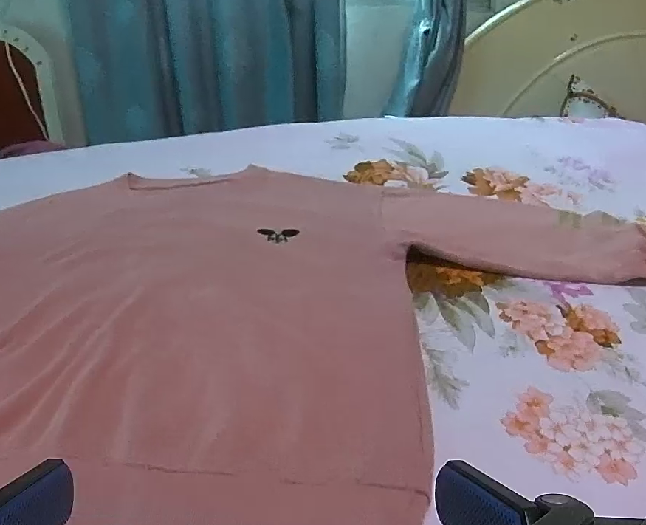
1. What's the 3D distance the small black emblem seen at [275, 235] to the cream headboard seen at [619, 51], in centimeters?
about 160.3 centimeters
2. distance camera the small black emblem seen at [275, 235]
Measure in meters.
about 0.585 meters
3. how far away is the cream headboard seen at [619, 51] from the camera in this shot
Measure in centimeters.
about 156.7 centimeters
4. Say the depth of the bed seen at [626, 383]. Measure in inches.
about 15.4 inches
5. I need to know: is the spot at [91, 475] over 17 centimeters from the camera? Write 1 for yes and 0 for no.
1
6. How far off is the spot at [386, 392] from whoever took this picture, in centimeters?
about 38.0 centimeters
